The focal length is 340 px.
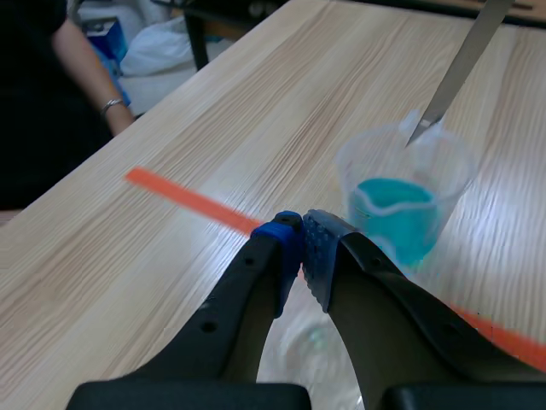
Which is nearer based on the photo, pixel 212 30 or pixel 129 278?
pixel 129 278

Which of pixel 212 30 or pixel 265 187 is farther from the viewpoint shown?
pixel 212 30

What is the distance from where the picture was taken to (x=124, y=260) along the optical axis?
0.313 m

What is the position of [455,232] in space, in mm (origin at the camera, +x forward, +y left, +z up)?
(305, -164, -19)

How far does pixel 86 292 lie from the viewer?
0.295 metres

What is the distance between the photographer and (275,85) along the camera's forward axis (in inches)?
18.56

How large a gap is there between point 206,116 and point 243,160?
102mm

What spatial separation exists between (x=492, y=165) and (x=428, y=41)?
0.271 meters

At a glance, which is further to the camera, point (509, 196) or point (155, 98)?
point (155, 98)

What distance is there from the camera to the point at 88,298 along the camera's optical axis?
0.291 meters

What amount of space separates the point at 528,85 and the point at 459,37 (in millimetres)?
146

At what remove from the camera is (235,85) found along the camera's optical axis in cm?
48.0

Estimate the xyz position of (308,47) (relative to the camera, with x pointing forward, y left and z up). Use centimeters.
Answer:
(52.9, -5.2, 26.2)

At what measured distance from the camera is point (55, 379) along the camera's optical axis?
0.252 metres

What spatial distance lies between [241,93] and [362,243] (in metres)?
0.429

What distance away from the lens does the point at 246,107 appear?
17.59 inches

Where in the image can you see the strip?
(461, 68)

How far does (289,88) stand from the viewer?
466 mm
